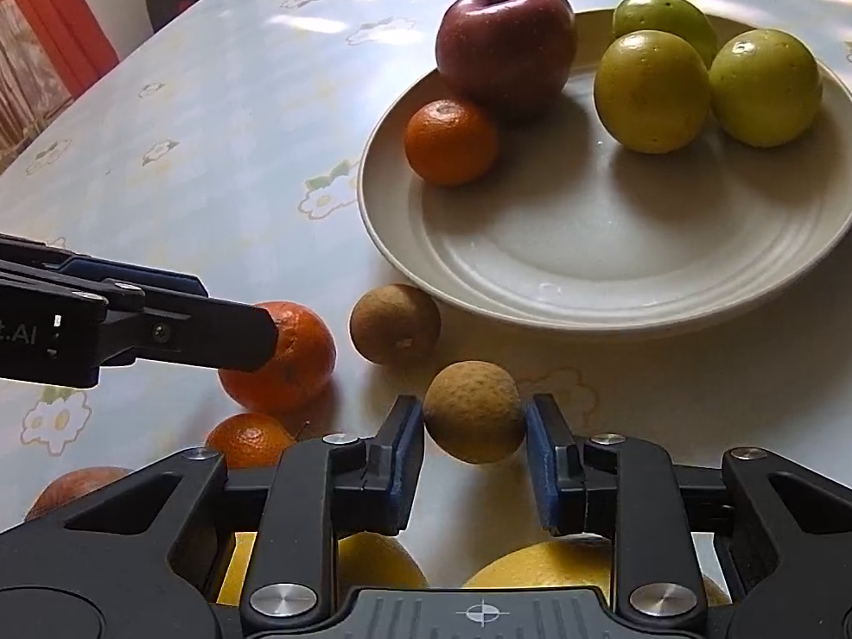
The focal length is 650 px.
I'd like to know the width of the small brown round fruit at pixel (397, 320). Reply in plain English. From the image, the width of the small brown round fruit at pixel (397, 320) is estimated at 30 mm.
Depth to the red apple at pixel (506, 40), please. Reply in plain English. The red apple at pixel (506, 40) is at a depth of 248 mm.
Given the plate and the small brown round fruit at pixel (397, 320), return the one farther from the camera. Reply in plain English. Between the small brown round fruit at pixel (397, 320) and the plate, the one that lies farther from the camera is the plate.
